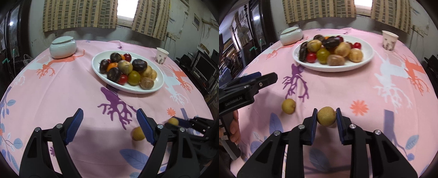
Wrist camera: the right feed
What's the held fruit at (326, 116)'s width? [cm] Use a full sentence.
To grasp the held fruit at (326, 116), the gripper must open about 2.4 centimetres.
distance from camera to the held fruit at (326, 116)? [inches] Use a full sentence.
From where the picture was taken, the held fruit at (326, 116) is about 3.9 inches away.
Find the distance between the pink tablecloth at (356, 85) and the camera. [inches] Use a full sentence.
Measured from the camera, the pink tablecloth at (356, 85) is 6.7 inches away.
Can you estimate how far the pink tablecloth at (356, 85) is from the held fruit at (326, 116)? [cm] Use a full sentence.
The real-world distance between the held fruit at (326, 116) and the pink tablecloth at (356, 85) is approximately 10.3 centimetres.
